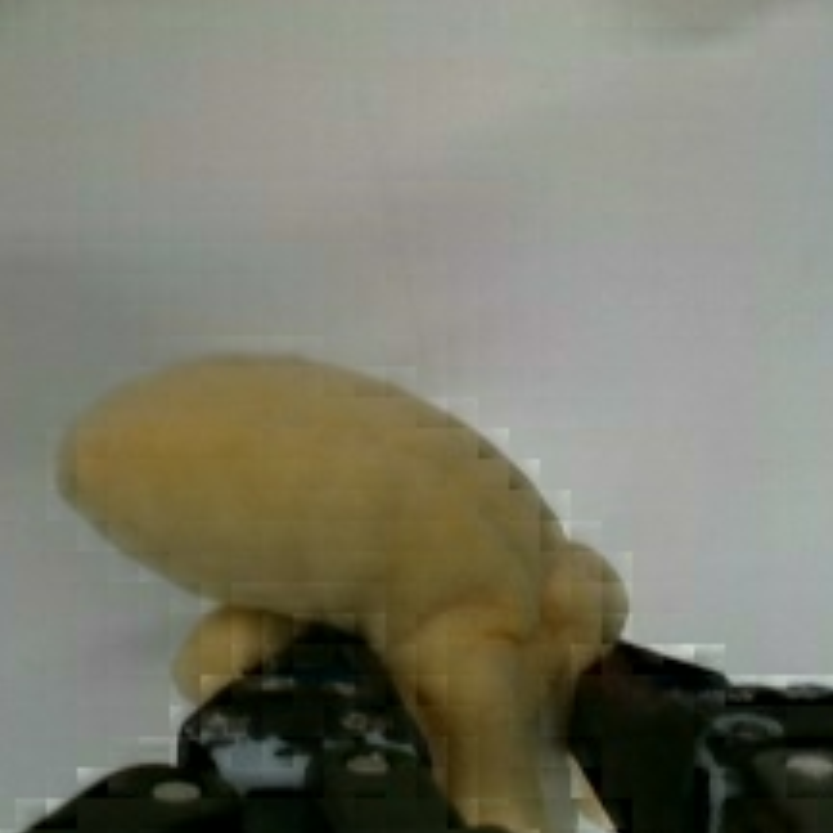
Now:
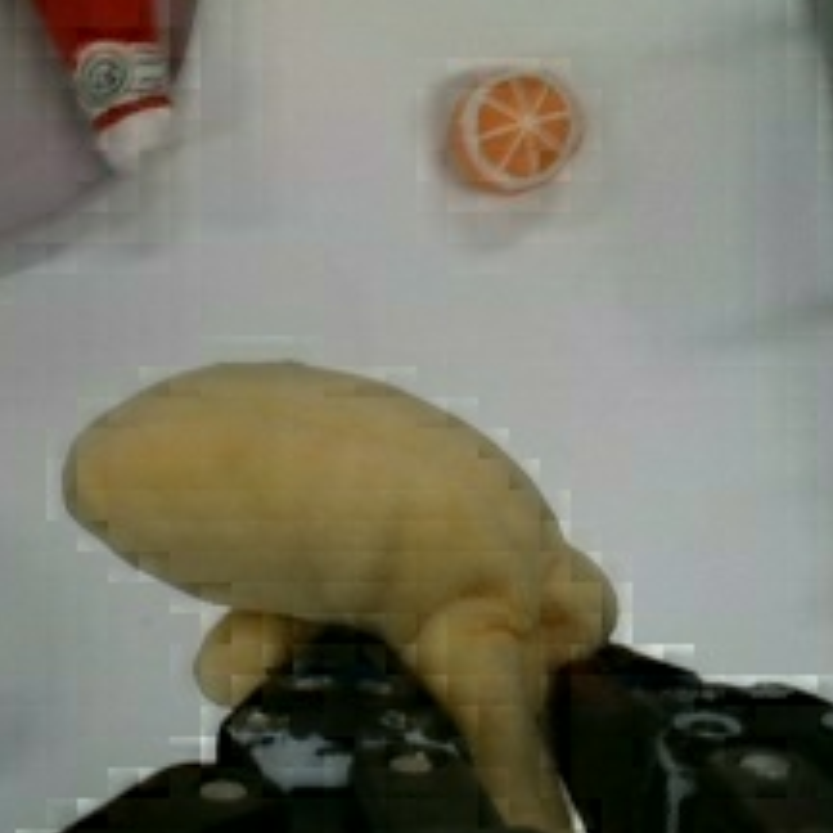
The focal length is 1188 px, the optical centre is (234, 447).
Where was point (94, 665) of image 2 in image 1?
out of view
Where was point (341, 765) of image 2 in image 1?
on the gripper
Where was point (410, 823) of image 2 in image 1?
on the gripper
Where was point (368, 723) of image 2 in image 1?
on the gripper
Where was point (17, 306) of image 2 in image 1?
out of view
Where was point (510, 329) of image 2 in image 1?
out of view
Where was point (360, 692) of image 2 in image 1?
on the gripper
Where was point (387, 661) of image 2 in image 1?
on the gripper
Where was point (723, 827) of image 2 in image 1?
on the gripper
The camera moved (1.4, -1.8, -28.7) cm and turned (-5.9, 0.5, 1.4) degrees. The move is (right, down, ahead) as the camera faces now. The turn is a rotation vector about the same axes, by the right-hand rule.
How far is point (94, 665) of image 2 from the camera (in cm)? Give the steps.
In image 1: out of view, so can't triangulate
Depth: about 53.0 cm
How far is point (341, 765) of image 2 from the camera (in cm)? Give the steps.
In image 1: it moves with the camera, so can't triangulate
Depth: about 11.3 cm
